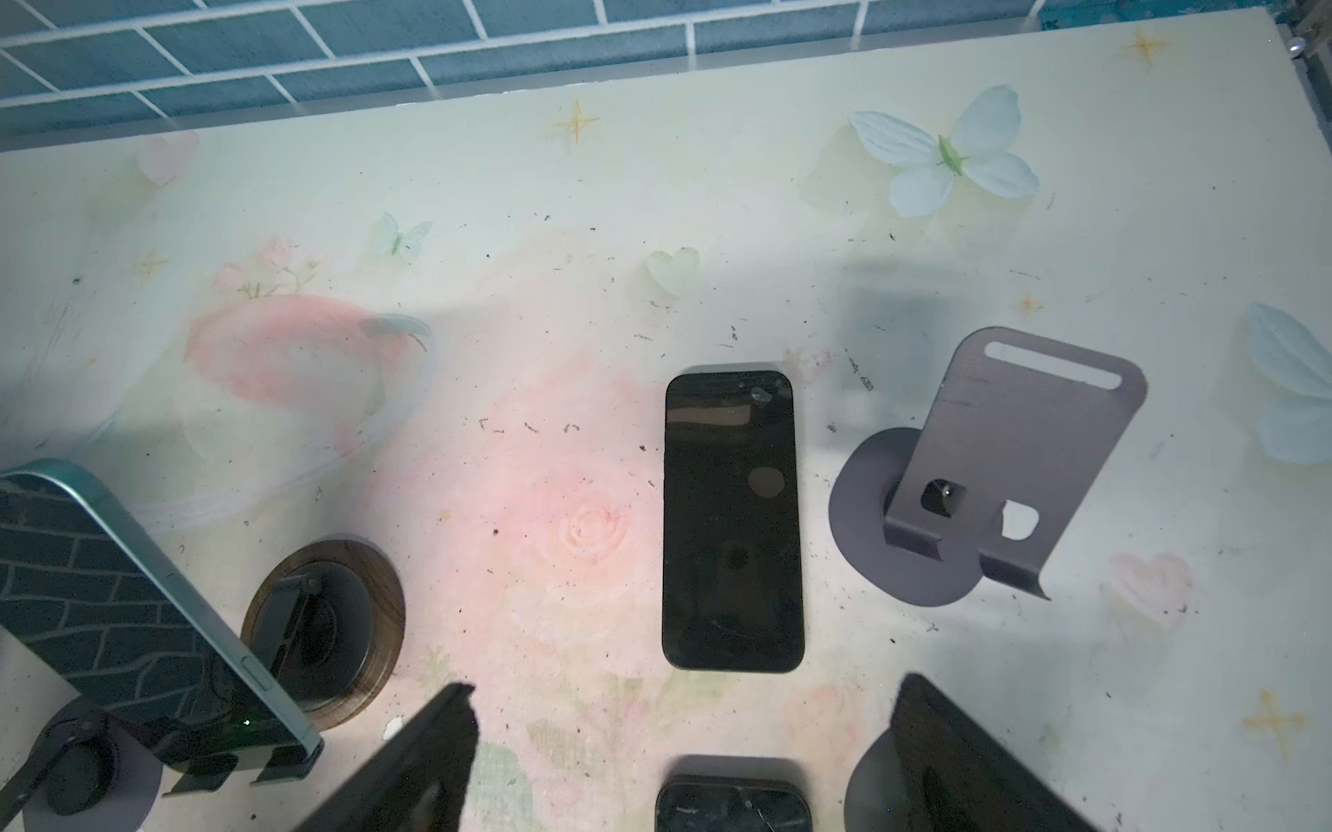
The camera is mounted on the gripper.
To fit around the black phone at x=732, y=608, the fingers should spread 7.1 centimetres.
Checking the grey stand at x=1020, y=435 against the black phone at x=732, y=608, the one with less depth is the grey stand.
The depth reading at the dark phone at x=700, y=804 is 21.7 centimetres.
